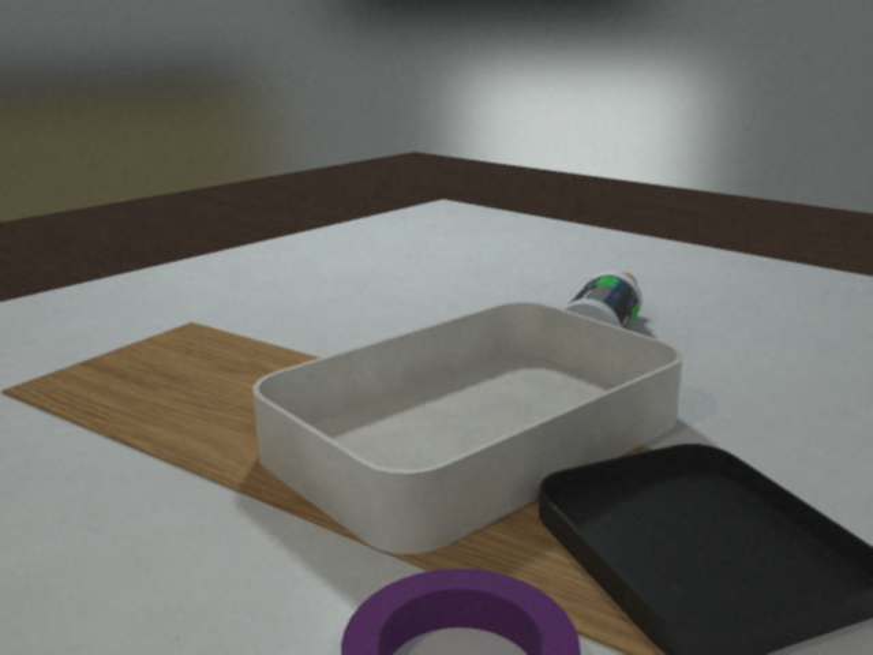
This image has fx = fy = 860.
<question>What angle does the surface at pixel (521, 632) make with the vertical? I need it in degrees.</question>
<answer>0</answer>
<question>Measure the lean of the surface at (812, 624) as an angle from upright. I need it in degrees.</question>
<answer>0</answer>
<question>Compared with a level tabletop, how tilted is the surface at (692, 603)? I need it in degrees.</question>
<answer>0</answer>
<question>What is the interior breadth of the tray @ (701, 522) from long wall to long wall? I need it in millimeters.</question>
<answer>136</answer>
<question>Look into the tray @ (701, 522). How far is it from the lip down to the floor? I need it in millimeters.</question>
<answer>15</answer>
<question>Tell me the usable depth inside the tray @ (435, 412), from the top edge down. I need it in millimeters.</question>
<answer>49</answer>
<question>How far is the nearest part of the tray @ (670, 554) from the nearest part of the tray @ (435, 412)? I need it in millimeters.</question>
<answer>5</answer>
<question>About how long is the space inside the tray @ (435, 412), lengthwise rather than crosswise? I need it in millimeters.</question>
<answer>280</answer>
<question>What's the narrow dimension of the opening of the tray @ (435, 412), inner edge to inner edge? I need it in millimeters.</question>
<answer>176</answer>
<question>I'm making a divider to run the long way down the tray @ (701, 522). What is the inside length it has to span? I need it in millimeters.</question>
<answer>162</answer>
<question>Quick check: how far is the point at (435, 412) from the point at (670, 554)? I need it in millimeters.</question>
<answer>229</answer>
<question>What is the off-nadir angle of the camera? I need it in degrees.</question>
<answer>70</answer>
